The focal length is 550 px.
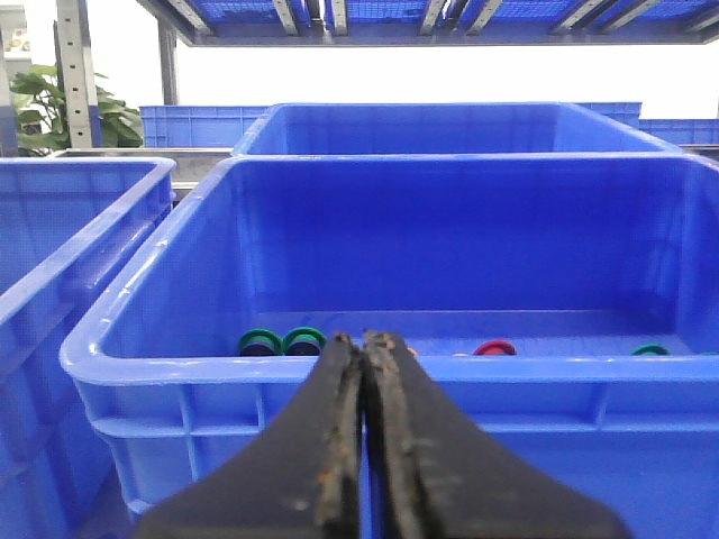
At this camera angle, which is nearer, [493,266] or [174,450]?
[174,450]

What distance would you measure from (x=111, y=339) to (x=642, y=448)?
0.746 feet

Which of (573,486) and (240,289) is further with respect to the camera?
(240,289)

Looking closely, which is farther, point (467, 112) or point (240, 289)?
point (467, 112)

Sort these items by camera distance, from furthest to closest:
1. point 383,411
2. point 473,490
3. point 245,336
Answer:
point 245,336 > point 383,411 > point 473,490

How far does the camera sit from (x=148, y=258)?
0.982 ft

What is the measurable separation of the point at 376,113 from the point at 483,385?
2.105 ft

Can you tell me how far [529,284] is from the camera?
21.33 inches

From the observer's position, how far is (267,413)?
8.58 inches

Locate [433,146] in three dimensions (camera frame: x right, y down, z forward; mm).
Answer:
(108, -146, 821)

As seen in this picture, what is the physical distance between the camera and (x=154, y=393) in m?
0.213

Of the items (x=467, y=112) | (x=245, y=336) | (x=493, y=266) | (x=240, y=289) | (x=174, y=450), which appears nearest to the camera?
(x=174, y=450)

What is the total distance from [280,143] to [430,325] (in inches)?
14.35

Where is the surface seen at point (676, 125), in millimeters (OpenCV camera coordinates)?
(1072, -404, 1883)

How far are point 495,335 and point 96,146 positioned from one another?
3.893 ft

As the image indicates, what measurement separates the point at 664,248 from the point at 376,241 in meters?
0.269

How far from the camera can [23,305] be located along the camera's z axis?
26.2cm

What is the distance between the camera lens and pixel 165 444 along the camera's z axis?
8.80 inches

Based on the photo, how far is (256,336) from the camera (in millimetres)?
459

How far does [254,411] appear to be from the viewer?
0.714 feet

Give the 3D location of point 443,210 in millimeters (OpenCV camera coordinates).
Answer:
(77, -31, 510)

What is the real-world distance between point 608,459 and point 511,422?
0.157ft

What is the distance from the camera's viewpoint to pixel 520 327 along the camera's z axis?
52.9 cm
